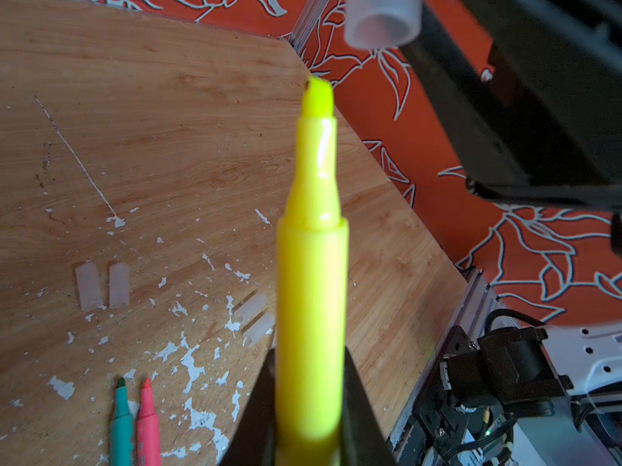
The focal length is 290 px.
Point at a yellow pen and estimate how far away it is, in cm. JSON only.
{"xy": [311, 262], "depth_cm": 5.5}
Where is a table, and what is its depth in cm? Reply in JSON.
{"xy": [15, 105], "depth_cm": 31.4}
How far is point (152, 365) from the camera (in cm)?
25.8
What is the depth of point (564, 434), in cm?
52.1
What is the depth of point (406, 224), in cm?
61.3
